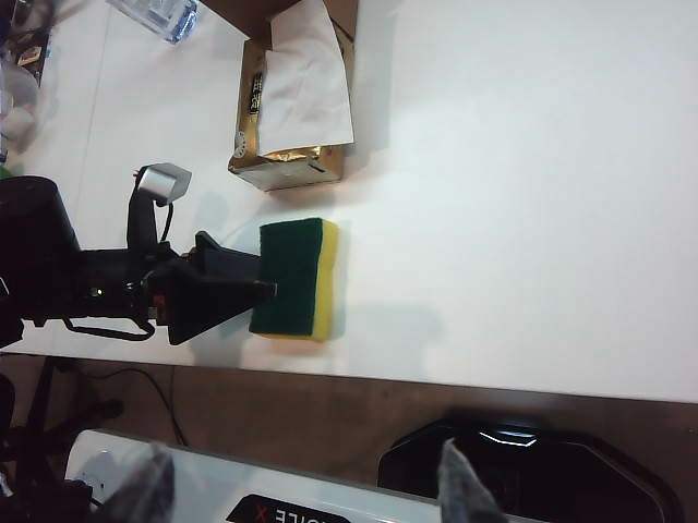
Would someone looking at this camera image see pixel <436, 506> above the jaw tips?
no
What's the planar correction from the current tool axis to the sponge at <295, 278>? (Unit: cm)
left: 4.9 centimetres, then down: 15.6 centimetres
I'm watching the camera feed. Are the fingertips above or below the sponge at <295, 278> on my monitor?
below
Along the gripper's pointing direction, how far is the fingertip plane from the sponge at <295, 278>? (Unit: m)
around 0.293 metres
